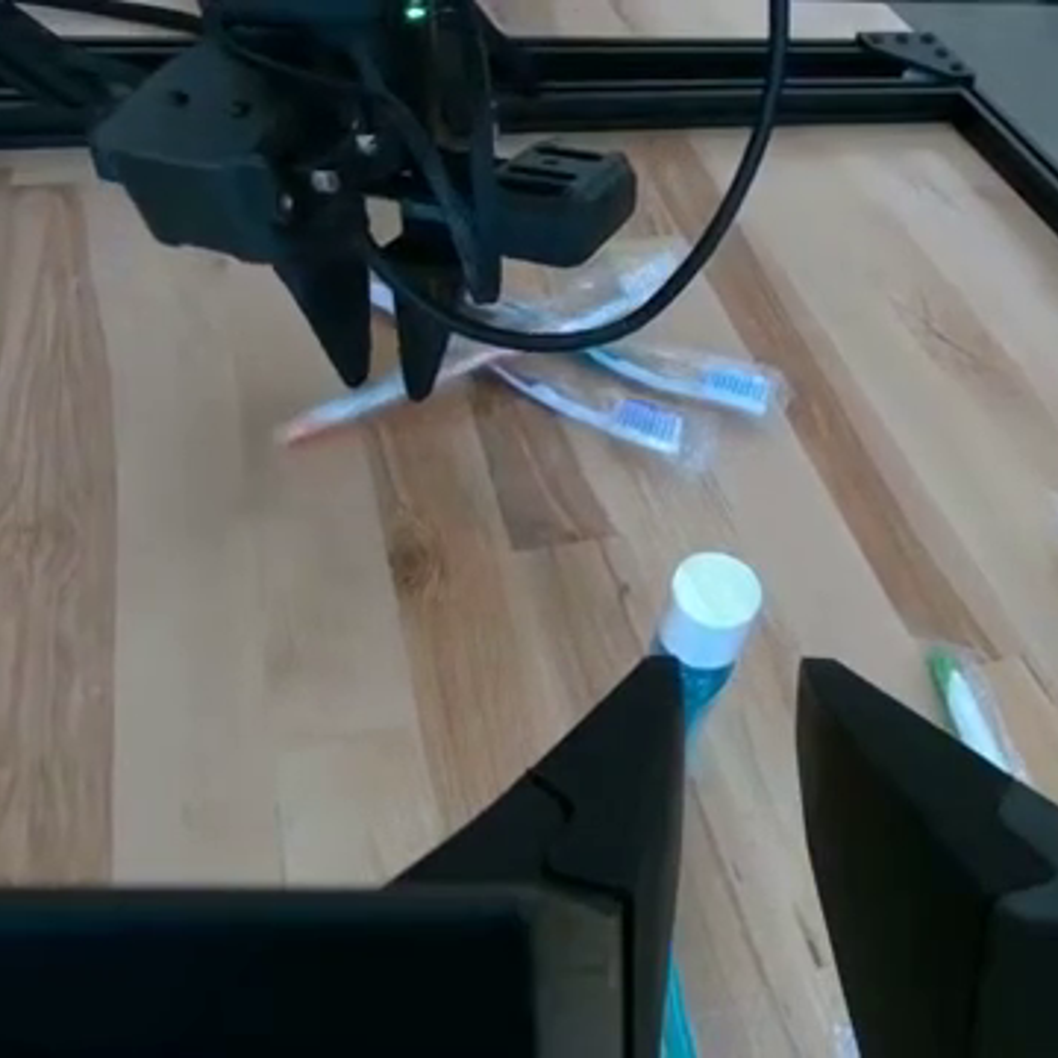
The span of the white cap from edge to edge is 2.1 cm.
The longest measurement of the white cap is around 2.9 cm.
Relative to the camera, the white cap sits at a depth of 23.0 cm.
